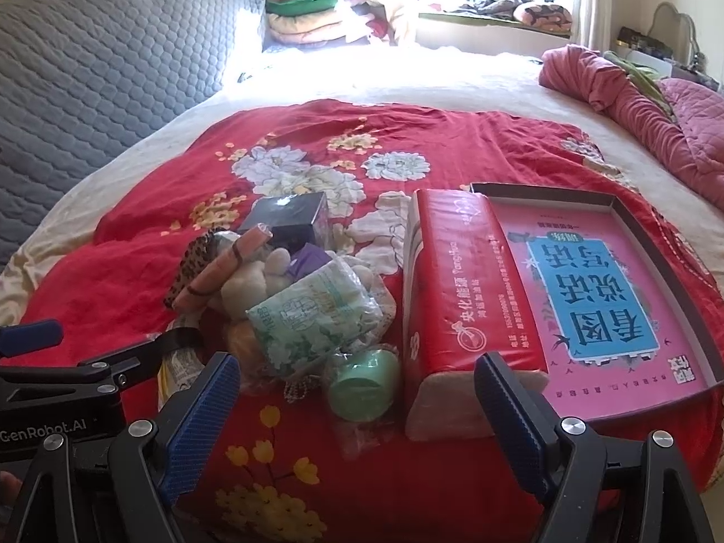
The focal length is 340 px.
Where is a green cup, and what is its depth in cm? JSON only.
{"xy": [361, 388], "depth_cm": 19.9}
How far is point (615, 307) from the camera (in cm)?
26.9
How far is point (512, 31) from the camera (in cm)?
222.4
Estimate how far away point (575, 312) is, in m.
0.272
